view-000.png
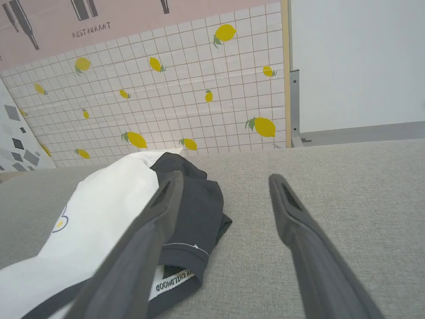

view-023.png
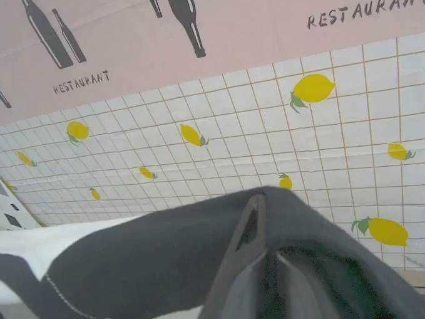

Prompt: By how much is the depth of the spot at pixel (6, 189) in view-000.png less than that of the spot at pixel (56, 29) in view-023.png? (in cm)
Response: 20.3

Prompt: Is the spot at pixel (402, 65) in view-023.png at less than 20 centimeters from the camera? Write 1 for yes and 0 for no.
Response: 0

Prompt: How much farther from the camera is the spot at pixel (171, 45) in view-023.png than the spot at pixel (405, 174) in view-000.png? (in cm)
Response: 32.4

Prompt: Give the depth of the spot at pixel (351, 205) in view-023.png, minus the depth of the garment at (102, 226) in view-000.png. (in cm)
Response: 40.1

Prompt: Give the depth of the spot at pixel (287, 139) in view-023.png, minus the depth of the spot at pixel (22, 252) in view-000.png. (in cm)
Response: 32.8

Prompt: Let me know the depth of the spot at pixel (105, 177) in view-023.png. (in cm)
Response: 90.1

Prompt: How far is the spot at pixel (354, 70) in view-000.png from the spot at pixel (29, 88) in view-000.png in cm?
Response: 143.2

